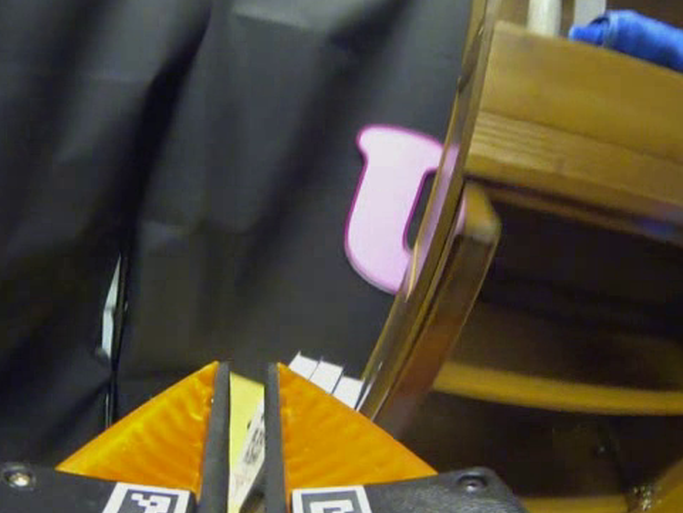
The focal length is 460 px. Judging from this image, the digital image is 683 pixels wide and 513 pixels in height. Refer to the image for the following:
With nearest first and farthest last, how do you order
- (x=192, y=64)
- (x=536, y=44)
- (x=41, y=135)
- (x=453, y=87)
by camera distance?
(x=536, y=44) → (x=41, y=135) → (x=192, y=64) → (x=453, y=87)

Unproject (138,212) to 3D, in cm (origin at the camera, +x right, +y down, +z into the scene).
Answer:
(-23.8, -5.3, 49.5)

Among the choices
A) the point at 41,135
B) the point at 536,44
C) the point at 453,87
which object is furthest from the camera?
the point at 453,87

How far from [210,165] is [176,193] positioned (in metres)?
0.056

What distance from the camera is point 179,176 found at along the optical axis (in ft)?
1.616

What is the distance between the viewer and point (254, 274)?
60.1 centimetres

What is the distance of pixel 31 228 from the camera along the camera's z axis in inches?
14.69

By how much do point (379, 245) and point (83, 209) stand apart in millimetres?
373

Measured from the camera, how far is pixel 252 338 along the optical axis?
0.647 m

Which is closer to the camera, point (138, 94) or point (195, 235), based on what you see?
point (138, 94)

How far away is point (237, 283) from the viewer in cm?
59.5

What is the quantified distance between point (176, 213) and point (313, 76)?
0.255 m

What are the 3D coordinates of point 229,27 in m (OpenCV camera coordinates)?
(-0.128, -0.307, 0.463)

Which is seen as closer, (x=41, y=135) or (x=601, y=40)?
(x=601, y=40)

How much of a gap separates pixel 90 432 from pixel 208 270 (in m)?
0.383

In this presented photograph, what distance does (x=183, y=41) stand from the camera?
43.0 cm

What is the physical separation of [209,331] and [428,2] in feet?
1.964

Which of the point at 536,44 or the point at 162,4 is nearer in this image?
the point at 536,44

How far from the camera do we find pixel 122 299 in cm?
52.3

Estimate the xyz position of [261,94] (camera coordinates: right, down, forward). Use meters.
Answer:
(-0.092, -0.218, 0.501)

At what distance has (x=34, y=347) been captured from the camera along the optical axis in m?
0.455

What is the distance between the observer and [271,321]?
642 mm

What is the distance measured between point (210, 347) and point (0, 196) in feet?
1.243
